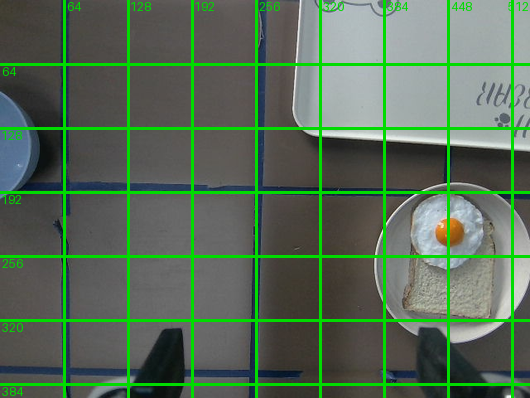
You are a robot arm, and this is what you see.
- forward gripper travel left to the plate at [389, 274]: 317 mm
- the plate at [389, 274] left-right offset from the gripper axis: 139 mm to the right
